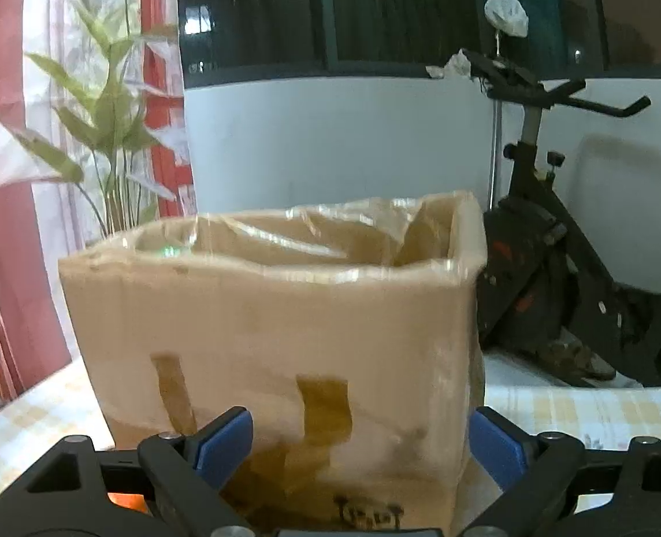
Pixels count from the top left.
Depth-wise, the spot at pixel (x=364, y=390) or the spot at pixel (x=213, y=96): which comes first? Answer in JSON.
Answer: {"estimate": "spot at pixel (x=364, y=390)"}
what is distance of the spot at pixel (x=269, y=190) to the camera
In centimetres, please. Answer in JSON.
Answer: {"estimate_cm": 127}
Compute the depth of the spot at pixel (x=215, y=222) in camera coordinates. In centimetres, please. Answer in JSON.
Answer: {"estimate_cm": 44}
What's the camera's distance to the spot at pixel (x=580, y=257) in centimetres? Answer in JSON.
Answer: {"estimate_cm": 104}
Of the spot at pixel (x=314, y=431) and the spot at pixel (x=178, y=422), which one is farther from the camera? Answer in JSON.
Answer: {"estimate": "spot at pixel (x=178, y=422)"}
What distance is there between the spot at pixel (x=213, y=96) and the spot at pixel (x=178, y=422) in centimetres? Answer in JSON.
Answer: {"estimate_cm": 107}
I'd like to know the distance between the spot at pixel (x=580, y=257) and the spot at pixel (x=269, y=190). In centimetres, please. Answer in JSON.
Answer: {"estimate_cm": 92}
